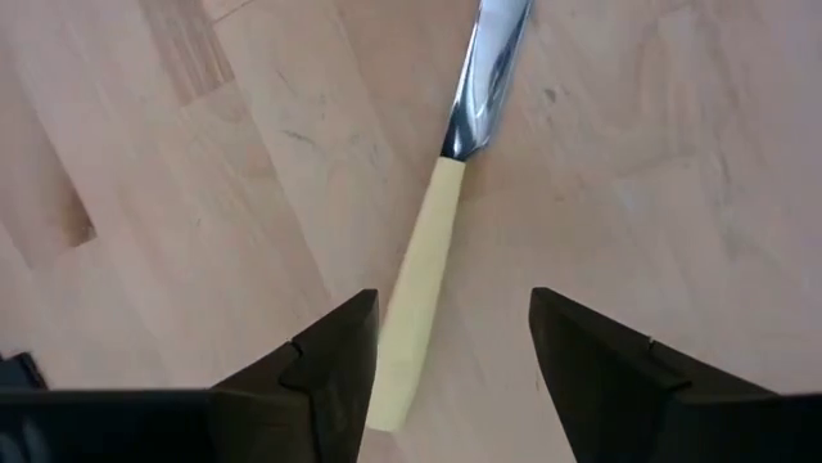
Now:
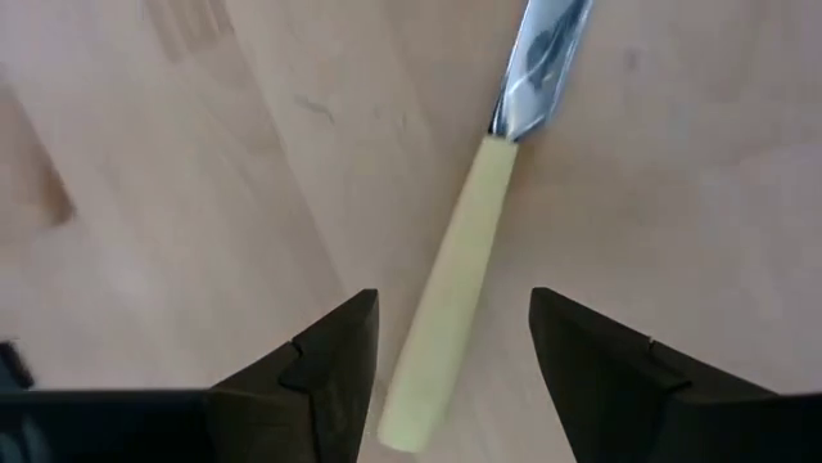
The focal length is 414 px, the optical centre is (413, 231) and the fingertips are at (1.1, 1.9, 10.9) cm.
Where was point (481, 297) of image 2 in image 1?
[442, 293]
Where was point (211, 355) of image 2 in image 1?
[209, 356]
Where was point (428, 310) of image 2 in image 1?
[396, 303]
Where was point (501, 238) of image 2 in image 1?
[456, 242]
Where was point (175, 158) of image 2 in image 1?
[183, 184]
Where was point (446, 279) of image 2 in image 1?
[410, 276]
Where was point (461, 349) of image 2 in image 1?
[427, 336]
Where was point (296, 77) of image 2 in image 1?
[285, 113]
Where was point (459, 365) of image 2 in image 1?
[425, 351]
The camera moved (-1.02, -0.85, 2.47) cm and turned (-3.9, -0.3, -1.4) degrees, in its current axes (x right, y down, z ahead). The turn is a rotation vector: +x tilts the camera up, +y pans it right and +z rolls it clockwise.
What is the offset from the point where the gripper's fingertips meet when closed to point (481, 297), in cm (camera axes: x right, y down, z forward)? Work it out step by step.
Same point in image 1: (442, 293)
Lens distortion: small
Without the rotation = (442, 293) rotated by (3.9, 0.3, 1.4) degrees = (443, 265)
Disparity in x = 443 - 481 = -38 px
Pixels from centre = 443 - 413 = 30 px
Depth = (focal length * move right - pixels from centre * move ahead) / disparity = (414 * (-1.02) - 30 * 2.47) / (-38) = (-422.28 - 74.1) / (-38) = -496.38 / (-38) = 13.1 cm
Right of the camera = (x - centre x) * depth / focal length = (481 - 413) * 13.1 / 414 = 2.2 cm
Down from the camera = (y - centre y) * depth / focal length = (297 - 231) * 13.1 / 414 = 2.1 cm
Offset = (right, down, depth) - fingertips = (2.2, 2.1, 13.1) - (1.1, 1.9, 10.9) = (1.1, 0.2, 2.2) cm
Is that point where the fingertips would close? no
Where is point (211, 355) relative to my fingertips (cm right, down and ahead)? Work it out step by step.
Same point in image 1: (209, 356)
Lens distortion: small
Without the rotation = (209, 356) rotated by (3.9, 0.3, 1.4) degrees = (213, 321)
Disparity in y = 321 - 355 = -34 px
Pixels from centre = 321 - 231 = 90 px
Depth = (focal length * move down - pixels from centre * move ahead) / disparity = (414 * (-0.85) - 90 * 2.47) / (-34) = (-351.9 - 222.3) / (-34) = -574.2 / (-34) = 16.9 cm
Right of the camera = (x - centre x) * depth / focal length = (211 - 413) * 16.9 / 414 = -8.2 cm
Down from the camera = (y - centre y) * depth / focal length = (355 - 231) * 16.9 / 414 = 5.1 cm
Offset = (right, down, depth) - fingertips = (-8.2, 5.1, 16.9) - (1.1, 1.9, 10.9) = (-9.3, 3.2, 6.0) cm
Is that point where the fingertips would close? no
